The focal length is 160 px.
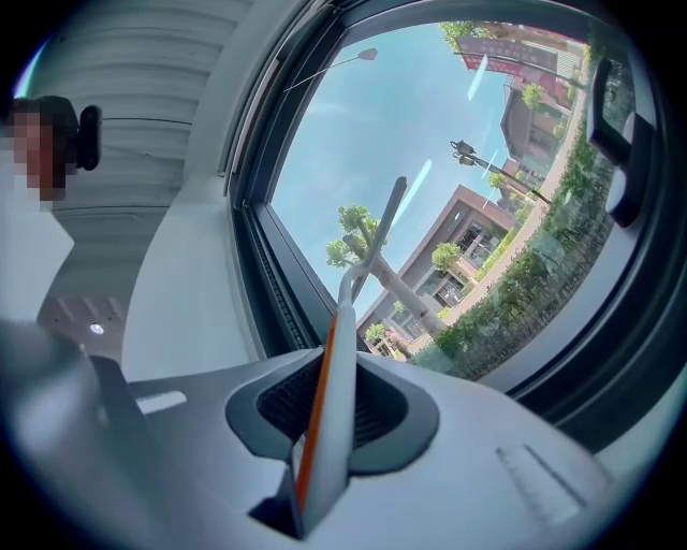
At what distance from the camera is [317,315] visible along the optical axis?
27.0 centimetres

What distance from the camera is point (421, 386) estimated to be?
2.22 inches

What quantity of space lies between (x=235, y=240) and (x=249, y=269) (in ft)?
0.508

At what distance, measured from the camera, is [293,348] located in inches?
9.06

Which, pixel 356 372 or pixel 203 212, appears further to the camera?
pixel 203 212

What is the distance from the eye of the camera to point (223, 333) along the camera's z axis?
23.9cm

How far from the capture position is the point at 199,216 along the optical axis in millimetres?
445

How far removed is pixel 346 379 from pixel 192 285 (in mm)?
370

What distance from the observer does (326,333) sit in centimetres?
24.9

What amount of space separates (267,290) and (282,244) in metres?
0.149

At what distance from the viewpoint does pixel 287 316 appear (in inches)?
10.24

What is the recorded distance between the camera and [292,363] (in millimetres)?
79

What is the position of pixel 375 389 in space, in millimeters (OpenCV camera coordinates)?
(18, 61, 72)

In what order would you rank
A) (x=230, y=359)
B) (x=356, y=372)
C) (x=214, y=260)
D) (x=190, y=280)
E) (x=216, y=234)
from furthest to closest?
(x=216, y=234)
(x=214, y=260)
(x=190, y=280)
(x=230, y=359)
(x=356, y=372)

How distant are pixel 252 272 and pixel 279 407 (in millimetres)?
343

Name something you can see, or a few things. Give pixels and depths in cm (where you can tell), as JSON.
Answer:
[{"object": "handle", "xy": [325, 420], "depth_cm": 5.7}, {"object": "glass", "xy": [472, 182]}, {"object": "blade", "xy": [383, 228]}]

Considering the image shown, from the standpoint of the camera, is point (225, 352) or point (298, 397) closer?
point (298, 397)

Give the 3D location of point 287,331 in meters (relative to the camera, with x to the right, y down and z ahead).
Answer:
(-0.085, 0.096, 0.244)
